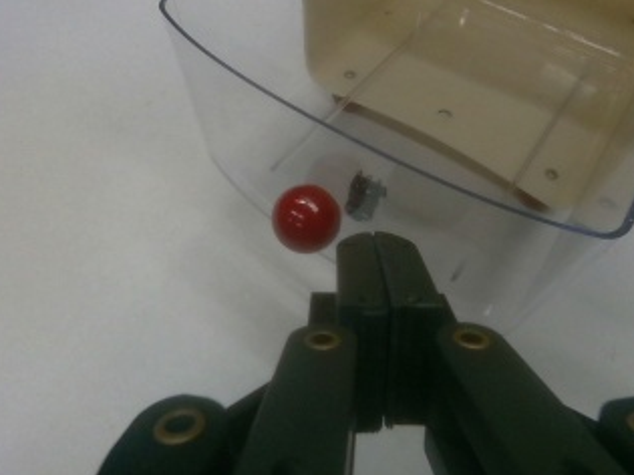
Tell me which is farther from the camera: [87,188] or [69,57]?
[69,57]

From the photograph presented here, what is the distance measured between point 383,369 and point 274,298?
0.089 metres

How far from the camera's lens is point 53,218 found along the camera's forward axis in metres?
0.178

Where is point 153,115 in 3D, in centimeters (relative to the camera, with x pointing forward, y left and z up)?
(20.7, 7.6, 5.7)

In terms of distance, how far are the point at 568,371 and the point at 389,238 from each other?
9.4cm

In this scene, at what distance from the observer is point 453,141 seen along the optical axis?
0.576ft

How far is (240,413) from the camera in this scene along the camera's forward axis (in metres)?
0.061

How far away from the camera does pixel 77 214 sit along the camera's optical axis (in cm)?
17.9

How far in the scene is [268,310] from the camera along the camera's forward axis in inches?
6.21

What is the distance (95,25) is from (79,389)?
0.197 meters

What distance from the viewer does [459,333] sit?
0.228 feet

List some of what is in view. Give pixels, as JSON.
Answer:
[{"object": "clear bottom drawer", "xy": [240, 147]}]

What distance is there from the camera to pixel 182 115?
0.207 metres

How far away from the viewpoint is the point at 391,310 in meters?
0.075

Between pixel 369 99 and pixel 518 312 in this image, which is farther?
pixel 369 99

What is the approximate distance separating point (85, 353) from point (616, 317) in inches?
7.41

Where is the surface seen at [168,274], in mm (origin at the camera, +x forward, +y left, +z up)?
(165, 55, -14)

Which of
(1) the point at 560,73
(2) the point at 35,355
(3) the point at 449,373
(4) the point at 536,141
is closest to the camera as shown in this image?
(3) the point at 449,373
